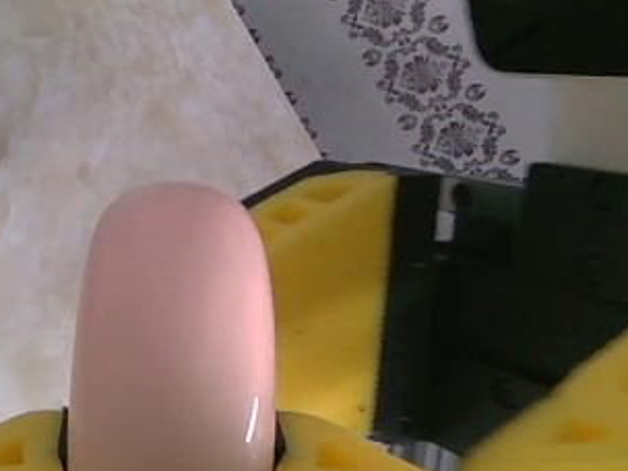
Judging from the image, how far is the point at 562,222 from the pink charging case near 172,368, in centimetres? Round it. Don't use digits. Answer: twelve centimetres
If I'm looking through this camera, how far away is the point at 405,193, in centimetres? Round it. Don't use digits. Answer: eighteen centimetres
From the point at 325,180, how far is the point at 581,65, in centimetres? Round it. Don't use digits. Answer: six centimetres
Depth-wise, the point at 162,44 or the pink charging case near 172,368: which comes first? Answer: the pink charging case near 172,368
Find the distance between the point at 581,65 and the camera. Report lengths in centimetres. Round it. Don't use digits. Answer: sixteen centimetres
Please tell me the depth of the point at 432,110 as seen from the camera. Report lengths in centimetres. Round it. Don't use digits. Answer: sixty-five centimetres
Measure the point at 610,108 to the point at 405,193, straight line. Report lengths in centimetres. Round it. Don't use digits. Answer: four centimetres
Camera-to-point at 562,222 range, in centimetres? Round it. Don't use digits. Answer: seventeen centimetres
